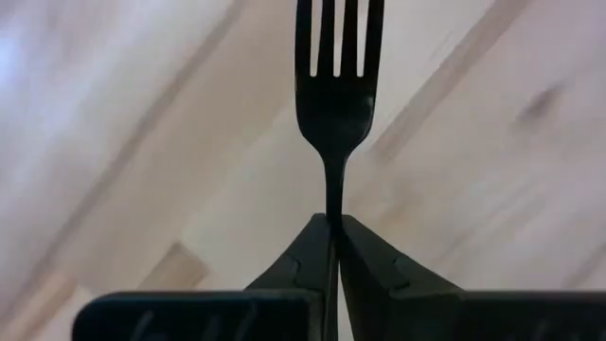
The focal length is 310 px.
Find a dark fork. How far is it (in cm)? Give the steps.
Location: (335, 98)
Edge pixels: (297, 111), (372, 114)
Apparent span = √((372 − 297)² + (114 − 111)²) = 75 px
True span ≈ 2.3 cm
Distance from the camera = focal length × true span / apparent span = 310 × 2.3 / 75 = 9.5 cm
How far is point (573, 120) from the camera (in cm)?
14.0
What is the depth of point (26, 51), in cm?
15.1
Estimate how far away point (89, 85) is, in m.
0.150
